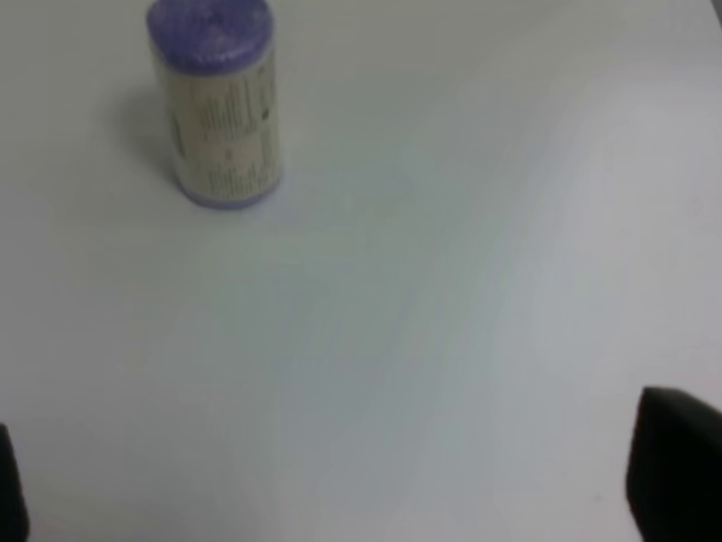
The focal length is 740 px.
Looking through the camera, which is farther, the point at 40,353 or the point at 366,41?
the point at 366,41

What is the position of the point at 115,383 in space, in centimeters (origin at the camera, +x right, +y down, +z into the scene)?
(-12.8, 5.9, 38.8)

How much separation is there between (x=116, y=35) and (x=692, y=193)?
40.7cm

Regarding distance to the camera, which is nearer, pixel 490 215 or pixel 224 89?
pixel 224 89

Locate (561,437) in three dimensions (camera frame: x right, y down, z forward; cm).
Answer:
(10.3, 8.6, 38.2)

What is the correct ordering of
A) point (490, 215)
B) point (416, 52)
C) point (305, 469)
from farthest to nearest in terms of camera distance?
1. point (416, 52)
2. point (490, 215)
3. point (305, 469)

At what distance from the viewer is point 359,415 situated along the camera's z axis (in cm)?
38.4

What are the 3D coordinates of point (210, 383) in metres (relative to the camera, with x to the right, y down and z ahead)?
(-0.079, 0.059, 0.391)

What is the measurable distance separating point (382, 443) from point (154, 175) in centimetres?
22.3

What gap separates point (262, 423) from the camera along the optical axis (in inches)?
14.93

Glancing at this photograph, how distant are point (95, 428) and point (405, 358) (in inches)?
6.43

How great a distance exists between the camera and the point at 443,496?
0.362m

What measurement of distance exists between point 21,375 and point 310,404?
5.93 inches

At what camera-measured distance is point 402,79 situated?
0.528 meters

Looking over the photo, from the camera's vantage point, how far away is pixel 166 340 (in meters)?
0.404

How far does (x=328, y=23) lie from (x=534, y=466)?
13.95 inches

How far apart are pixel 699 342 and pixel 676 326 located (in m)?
0.015

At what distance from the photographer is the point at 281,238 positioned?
0.446 metres

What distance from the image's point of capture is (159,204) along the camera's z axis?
17.94 inches

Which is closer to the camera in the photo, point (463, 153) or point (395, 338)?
point (395, 338)

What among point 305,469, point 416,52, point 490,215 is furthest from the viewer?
point 416,52

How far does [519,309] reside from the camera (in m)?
0.425

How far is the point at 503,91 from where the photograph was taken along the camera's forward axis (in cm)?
52.6
